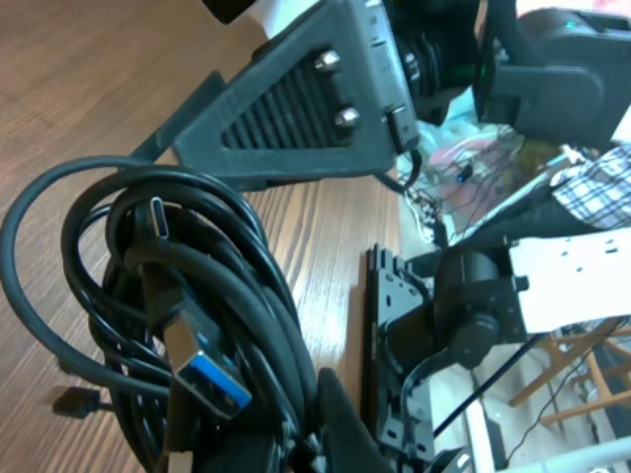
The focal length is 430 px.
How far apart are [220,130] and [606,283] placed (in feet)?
0.97

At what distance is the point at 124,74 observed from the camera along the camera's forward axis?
460mm

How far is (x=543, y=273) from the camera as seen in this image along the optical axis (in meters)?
0.32

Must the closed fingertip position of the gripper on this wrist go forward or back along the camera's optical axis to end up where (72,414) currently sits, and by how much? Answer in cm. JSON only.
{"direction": "forward", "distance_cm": 15.9}

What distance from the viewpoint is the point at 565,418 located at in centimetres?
214.5

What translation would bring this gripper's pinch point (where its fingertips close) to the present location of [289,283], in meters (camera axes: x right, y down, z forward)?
(-0.023, 0.013, 0.338)

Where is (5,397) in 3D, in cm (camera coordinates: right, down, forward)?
(-18.1, 9.4, 24.1)

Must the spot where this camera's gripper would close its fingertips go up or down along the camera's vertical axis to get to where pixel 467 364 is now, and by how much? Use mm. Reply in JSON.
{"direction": "down", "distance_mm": 73}

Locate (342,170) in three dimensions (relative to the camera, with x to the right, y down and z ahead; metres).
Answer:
(0.010, -0.025, 0.159)

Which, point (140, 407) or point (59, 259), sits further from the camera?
point (59, 259)

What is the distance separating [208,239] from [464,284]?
0.932ft

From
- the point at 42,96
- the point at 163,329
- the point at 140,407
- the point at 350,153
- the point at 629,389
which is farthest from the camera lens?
the point at 629,389

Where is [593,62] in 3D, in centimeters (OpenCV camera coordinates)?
(13.2, -8.3, 20.4)

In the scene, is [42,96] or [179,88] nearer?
[42,96]

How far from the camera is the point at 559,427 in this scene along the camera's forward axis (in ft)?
7.00

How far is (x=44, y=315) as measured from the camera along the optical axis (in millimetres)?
278

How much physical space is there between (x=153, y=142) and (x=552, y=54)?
0.21 m

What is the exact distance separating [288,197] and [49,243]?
0.27m

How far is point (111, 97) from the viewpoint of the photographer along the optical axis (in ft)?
1.40

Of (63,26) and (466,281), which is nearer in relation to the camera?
(466,281)

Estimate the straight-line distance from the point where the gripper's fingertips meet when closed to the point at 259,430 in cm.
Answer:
3.2

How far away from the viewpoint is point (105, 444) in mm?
258

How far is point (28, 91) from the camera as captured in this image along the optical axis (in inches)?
14.65

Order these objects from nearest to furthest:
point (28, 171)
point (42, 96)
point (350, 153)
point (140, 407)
point (140, 407) < point (350, 153) < point (28, 171) < point (42, 96)

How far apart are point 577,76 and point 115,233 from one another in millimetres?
211

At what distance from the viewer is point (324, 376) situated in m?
0.09

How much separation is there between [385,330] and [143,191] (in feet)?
1.19
